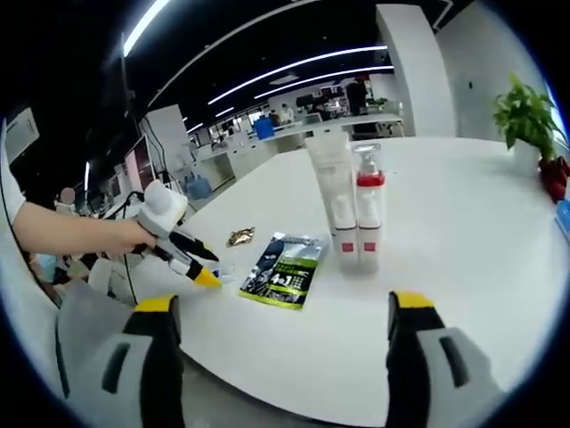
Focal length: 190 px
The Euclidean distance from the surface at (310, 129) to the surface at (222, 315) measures 2572 millimetres.
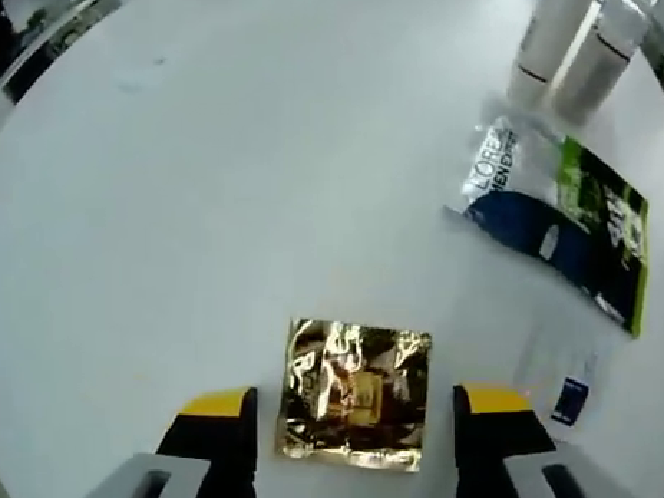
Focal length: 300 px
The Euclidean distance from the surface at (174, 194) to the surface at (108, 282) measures 67 millimetres.
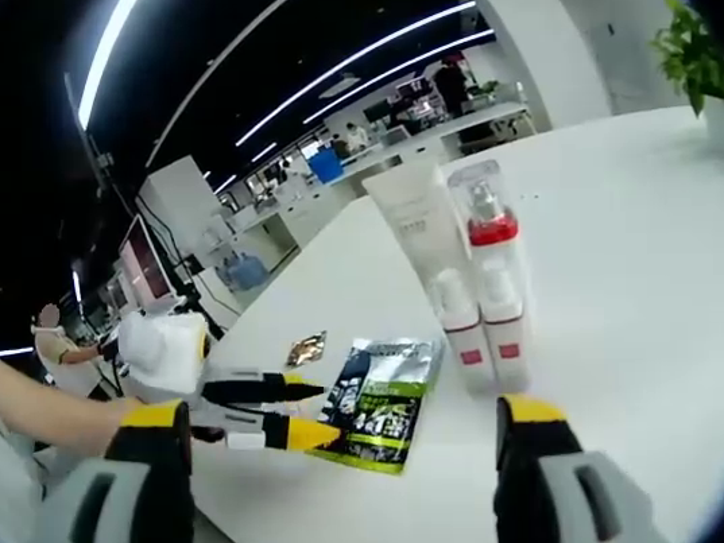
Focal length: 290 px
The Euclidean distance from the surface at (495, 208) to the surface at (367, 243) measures 508 millimetres.
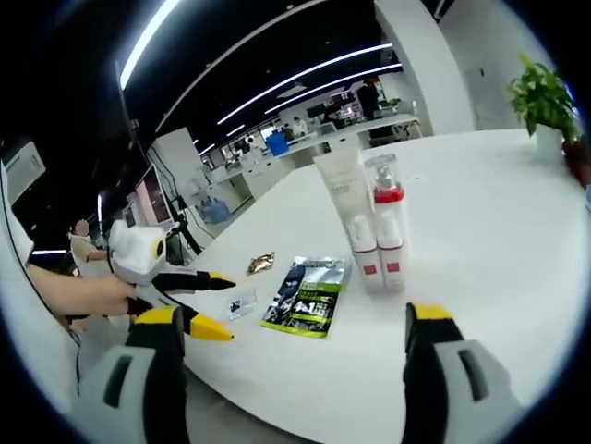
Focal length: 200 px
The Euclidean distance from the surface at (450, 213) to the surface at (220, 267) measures 566 millimetres.
